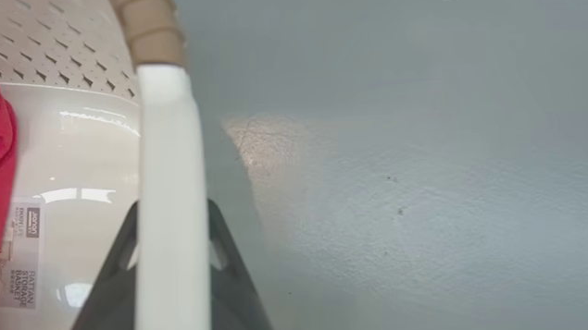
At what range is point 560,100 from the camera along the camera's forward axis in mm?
282

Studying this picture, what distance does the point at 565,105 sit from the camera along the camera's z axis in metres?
0.281

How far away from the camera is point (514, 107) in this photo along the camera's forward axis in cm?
27.7

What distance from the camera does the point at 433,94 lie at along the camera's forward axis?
274 millimetres

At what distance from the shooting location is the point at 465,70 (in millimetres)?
282

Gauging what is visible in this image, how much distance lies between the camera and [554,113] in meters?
0.278
